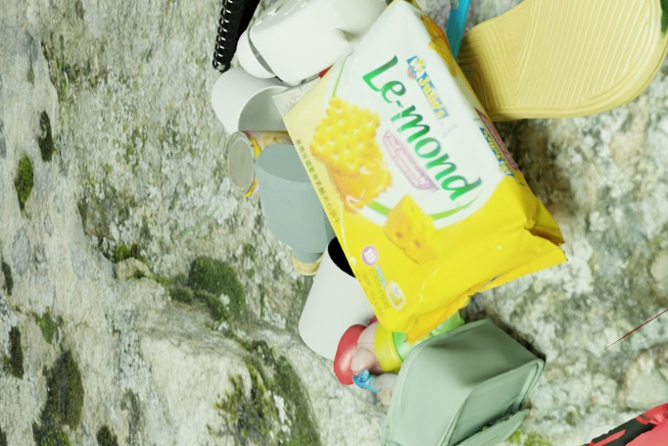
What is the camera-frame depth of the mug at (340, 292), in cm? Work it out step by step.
Edges: (344, 254), (305, 344)
True size across the line of sight ≈ 9.6 cm
Size in the image = √((344 − 305)² + (344 − 254)²) = 98 px
Focal length ≈ 900 px
Distance = focal length × true size ÷ size in the image = 900 × 9.6 ÷ 98 = 88.2 cm
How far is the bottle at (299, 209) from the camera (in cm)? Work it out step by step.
Edges: (263, 149), (315, 264)
True size across the line of sight ≈ 12.3 cm
Size in the image = √((315 − 263)² + (264 − 149)²) = 126 px
Distance = focal length × true size ÷ size in the image = 900 × 12.3 ÷ 126 = 87.9 cm
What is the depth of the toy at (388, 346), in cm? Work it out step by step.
Edges: (361, 387), (455, 313)
True size across the line of sight ≈ 10.4 cm
Size in the image = √((455 − 361)² + (387 − 313)²) = 120 px
Distance = focal length × true size ÷ size in the image = 900 × 10.4 ÷ 120 = 78.0 cm
